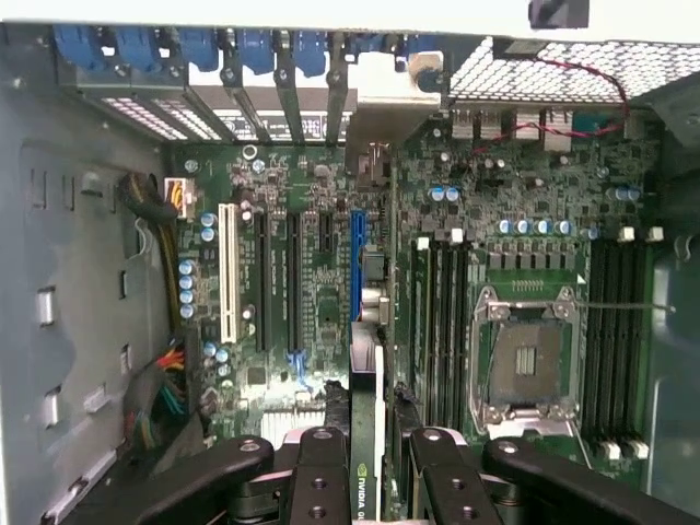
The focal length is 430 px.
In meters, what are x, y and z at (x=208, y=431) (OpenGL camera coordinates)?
(-0.093, -0.109, -0.284)

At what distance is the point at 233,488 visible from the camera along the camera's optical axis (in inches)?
3.56

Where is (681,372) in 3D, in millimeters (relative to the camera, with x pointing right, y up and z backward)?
(216, -68, -277)

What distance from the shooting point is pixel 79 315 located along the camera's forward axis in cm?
17.8

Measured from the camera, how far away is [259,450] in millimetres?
97

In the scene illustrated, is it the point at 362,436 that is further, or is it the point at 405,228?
the point at 405,228

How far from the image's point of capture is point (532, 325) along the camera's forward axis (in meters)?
0.291

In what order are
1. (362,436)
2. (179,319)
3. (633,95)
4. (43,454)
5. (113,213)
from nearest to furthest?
1. (362,436)
2. (43,454)
3. (113,213)
4. (633,95)
5. (179,319)

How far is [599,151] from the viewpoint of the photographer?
28.7cm

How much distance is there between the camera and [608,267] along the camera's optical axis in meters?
0.289

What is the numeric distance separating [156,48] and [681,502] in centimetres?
38.6

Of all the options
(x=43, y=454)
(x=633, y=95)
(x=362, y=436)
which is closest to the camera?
(x=362, y=436)

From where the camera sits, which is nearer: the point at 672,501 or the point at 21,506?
the point at 21,506

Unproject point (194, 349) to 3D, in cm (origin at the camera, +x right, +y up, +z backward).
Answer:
(-9.7, -5.1, -26.8)

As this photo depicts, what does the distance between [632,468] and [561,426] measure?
0.070 meters

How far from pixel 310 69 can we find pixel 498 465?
0.465 feet

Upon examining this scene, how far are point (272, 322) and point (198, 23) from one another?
0.190 m

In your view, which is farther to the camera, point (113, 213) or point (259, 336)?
point (259, 336)

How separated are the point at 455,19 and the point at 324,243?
162 mm

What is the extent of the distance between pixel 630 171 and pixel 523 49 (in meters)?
0.197

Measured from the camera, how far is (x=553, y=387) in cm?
29.6

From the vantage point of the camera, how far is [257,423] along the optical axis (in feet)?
0.937

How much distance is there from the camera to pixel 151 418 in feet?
0.720
